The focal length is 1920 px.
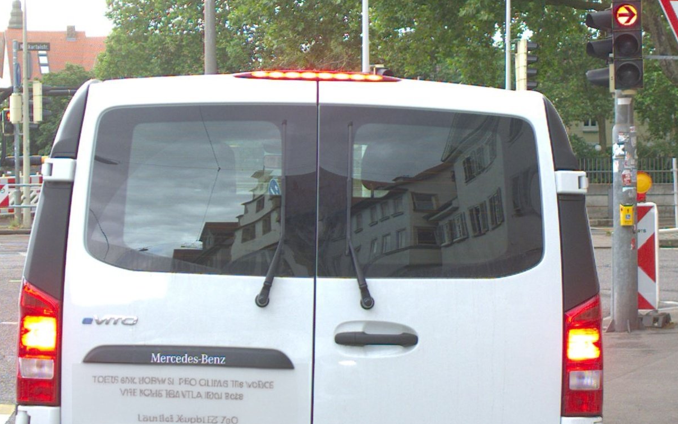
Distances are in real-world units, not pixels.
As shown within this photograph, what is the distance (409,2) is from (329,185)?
129 ft

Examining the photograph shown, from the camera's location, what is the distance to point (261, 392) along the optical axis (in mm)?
5702

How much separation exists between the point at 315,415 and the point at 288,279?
41 centimetres

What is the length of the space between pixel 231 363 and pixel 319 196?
0.56m

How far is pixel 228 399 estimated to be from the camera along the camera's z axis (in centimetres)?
566

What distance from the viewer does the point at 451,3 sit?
51.0 meters

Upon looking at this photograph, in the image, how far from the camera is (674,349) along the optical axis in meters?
16.5

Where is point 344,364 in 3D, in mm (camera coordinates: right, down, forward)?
(15, 446, 5639)

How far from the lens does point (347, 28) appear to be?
48.5m

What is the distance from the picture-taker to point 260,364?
566cm

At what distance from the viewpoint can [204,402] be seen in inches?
223

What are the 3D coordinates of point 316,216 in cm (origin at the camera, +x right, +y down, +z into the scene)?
(-7, 1, 566)

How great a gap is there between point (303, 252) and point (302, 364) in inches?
13.0

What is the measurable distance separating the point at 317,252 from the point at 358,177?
25 cm

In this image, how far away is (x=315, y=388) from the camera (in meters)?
5.71

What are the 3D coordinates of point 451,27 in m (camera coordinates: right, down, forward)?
(3.02, -4.92, 51.78)

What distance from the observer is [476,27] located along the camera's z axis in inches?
2081

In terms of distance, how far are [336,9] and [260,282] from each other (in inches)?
1698
